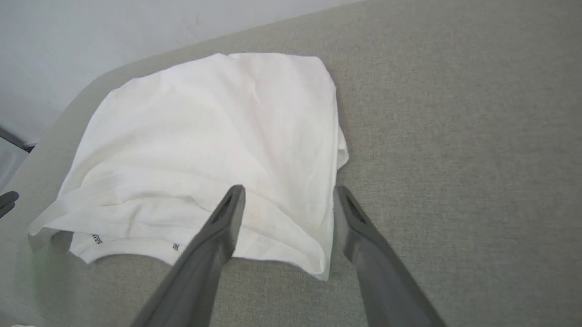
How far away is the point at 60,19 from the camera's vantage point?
0.618 meters

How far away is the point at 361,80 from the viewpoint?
228 millimetres

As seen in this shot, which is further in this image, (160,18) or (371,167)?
(160,18)

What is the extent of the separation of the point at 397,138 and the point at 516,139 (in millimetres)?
77

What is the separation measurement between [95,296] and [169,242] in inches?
3.87

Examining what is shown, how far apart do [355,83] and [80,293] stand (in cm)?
33.2

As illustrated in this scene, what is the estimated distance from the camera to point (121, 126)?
0.258 m

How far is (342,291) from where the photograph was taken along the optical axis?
0.148 m

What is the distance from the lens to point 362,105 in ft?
0.690

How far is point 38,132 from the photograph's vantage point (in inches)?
46.40

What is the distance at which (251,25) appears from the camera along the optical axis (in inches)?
21.99

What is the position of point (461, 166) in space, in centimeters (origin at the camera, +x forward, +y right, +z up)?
(15.8, 11.8, -0.2)

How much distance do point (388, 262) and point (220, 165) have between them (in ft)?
0.522

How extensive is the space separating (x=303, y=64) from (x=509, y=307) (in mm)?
238

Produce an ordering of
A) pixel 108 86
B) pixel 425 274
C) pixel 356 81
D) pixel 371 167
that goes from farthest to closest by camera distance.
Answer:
1. pixel 108 86
2. pixel 356 81
3. pixel 371 167
4. pixel 425 274

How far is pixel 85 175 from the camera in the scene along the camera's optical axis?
24.5 cm

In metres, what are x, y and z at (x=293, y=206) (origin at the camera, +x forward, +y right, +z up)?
(0.168, 0.002, -0.031)

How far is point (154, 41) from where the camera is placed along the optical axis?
25.50 inches

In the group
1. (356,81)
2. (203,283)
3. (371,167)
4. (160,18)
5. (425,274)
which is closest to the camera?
(203,283)

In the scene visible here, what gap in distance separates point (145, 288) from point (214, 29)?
1.986ft

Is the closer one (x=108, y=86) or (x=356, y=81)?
(x=356, y=81)

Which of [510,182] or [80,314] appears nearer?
[510,182]

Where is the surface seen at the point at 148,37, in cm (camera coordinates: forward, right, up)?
(64.0, -40.2, 35.5)
